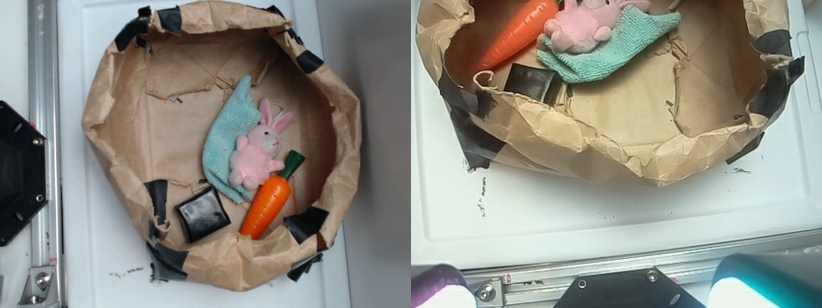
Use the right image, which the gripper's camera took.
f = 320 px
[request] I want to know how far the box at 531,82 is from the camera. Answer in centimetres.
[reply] Roughly 27.4 centimetres from the viewpoint.
